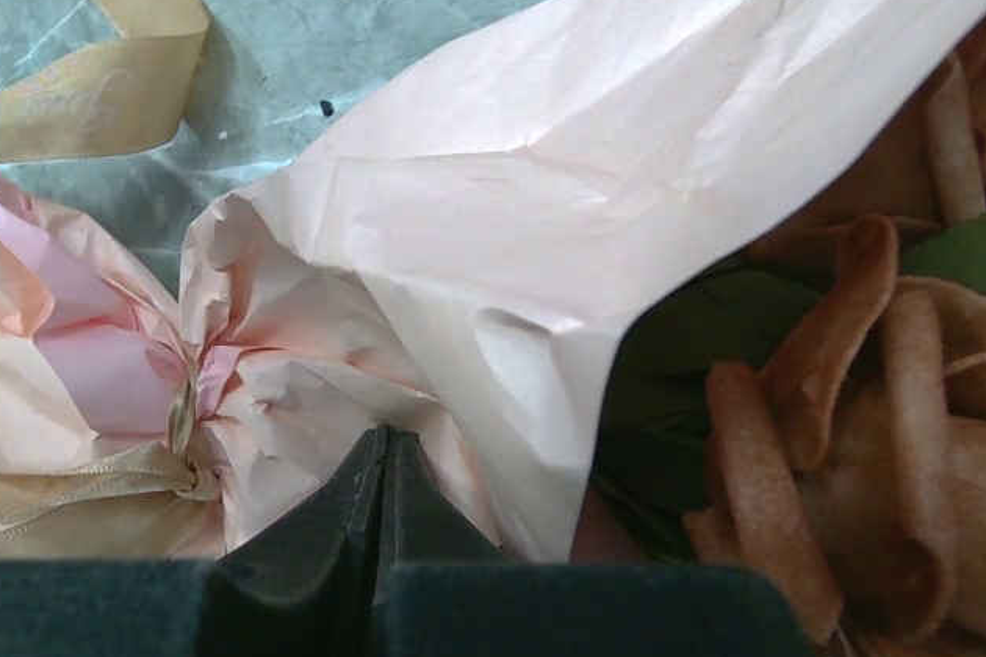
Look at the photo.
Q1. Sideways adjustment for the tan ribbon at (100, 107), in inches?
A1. Left: 2.8 in

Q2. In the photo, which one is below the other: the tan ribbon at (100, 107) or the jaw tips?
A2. The jaw tips

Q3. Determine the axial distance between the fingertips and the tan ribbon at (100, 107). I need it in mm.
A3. Roughly 70 mm

